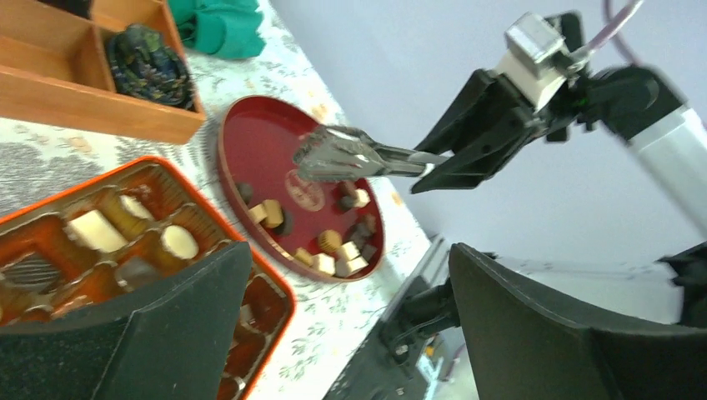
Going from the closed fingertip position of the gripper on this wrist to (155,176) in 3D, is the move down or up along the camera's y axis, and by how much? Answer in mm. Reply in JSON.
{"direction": "up", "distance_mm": 42}

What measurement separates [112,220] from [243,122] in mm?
254

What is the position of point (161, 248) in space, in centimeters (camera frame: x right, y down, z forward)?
(-14.9, 3.5, 27.4)

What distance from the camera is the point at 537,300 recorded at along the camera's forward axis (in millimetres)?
86

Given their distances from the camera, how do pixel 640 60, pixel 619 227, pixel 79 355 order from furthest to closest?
pixel 619 227, pixel 640 60, pixel 79 355

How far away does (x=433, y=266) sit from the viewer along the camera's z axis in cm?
72.1

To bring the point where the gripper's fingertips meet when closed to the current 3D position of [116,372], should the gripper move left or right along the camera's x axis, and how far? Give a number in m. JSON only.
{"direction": "left", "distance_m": 0.042}

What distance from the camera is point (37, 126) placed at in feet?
0.956

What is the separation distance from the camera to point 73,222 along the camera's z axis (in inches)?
9.94

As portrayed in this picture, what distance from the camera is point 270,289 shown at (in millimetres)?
325

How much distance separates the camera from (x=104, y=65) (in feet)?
1.030

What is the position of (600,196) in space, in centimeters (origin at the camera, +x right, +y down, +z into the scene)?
(48.2, -1.5, 69.8)

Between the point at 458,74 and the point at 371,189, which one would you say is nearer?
the point at 371,189

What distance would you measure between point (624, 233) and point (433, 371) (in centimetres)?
48.5

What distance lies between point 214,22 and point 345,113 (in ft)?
1.278

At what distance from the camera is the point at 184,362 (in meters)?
0.092

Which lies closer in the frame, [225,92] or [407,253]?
[225,92]

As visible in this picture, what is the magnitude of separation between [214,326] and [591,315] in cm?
10.2

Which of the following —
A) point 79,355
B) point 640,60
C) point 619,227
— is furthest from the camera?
point 619,227

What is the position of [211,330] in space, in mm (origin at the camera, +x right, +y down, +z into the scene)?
(-44, 39, 110)

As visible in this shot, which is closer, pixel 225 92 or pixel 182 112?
pixel 182 112

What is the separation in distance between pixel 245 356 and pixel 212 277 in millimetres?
202

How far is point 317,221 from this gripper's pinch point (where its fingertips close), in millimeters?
360

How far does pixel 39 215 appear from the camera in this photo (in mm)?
216

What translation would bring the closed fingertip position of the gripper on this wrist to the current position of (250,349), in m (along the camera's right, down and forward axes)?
(-0.082, 0.098, 0.137)

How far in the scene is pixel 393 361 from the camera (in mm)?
469

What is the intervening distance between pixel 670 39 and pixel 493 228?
1.448 feet
